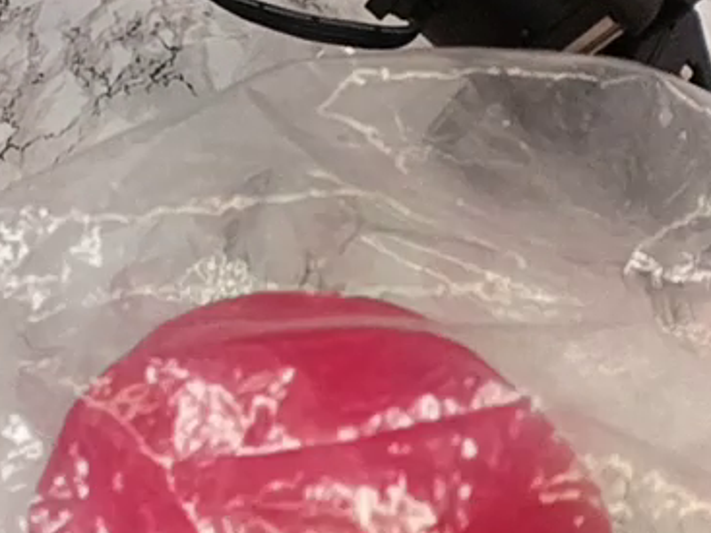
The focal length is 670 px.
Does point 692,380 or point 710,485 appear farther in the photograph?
point 692,380

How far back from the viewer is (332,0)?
0.311 metres

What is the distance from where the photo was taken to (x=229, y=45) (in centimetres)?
27.3

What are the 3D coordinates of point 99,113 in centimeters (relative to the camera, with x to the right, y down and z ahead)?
(-9.5, -5.7, 23.3)

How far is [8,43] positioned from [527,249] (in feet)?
0.799

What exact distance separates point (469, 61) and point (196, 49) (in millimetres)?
140

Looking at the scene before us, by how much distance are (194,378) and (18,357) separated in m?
0.108

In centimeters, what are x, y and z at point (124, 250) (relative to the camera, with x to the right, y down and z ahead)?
(-6.6, -0.4, 18.4)

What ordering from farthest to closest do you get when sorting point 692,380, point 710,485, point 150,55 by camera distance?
point 150,55 → point 692,380 → point 710,485

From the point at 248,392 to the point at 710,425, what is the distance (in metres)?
0.139

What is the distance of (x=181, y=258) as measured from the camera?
18.4cm

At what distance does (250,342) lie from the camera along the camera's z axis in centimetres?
8.0

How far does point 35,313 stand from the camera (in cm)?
16.8

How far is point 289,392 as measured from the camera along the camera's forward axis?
2.91 inches

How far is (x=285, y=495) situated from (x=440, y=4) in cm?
14.2

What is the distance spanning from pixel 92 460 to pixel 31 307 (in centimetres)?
11.6

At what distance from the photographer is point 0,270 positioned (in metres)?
0.176

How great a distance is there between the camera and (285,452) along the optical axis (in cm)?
6.9

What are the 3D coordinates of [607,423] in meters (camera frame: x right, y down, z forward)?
(0.064, 0.039, 0.157)

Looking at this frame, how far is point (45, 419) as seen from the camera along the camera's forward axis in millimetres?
147

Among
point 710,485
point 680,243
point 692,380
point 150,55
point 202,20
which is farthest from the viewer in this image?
point 202,20

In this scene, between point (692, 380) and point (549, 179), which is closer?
point (692, 380)
